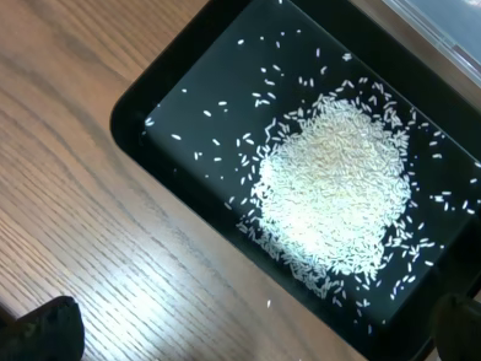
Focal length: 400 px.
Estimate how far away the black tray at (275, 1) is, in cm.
29.2
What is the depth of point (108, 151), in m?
0.31
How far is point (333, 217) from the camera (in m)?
0.31
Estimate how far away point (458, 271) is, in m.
0.30
